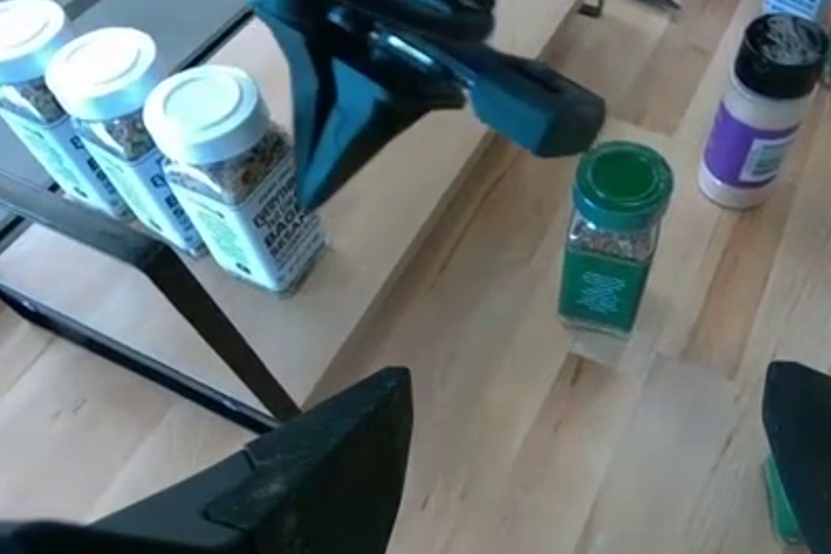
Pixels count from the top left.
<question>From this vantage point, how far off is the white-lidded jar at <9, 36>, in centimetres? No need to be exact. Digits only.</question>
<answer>29</answer>
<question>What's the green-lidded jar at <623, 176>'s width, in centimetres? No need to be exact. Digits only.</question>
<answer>4</answer>
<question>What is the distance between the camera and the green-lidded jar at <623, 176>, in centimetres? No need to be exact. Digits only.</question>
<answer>30</answer>
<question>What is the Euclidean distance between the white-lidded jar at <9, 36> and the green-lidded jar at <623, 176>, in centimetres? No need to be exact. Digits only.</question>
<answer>27</answer>
